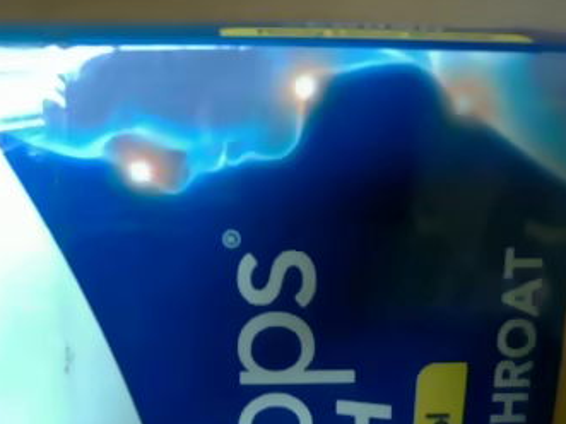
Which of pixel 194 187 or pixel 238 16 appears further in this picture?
pixel 238 16

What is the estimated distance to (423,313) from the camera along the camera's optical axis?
0.058 m

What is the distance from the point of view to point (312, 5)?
37.3 centimetres

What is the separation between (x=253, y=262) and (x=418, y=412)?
25 millimetres

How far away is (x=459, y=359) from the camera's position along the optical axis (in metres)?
0.059

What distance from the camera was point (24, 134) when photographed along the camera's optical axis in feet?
0.185

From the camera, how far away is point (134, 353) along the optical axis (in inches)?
2.35

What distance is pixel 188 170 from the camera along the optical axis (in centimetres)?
5.6

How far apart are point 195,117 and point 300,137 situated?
0.034ft

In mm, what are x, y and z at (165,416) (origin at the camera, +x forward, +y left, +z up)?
(61, 13, -23)

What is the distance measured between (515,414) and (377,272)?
24 millimetres

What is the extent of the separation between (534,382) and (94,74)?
0.188 feet

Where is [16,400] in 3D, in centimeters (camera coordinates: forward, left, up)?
(6.3, 3.1, -2.2)

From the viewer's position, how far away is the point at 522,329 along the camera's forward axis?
6.0 cm

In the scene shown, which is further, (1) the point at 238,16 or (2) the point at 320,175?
(1) the point at 238,16

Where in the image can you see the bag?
[313, 281]

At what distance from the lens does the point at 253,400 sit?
6.0 centimetres
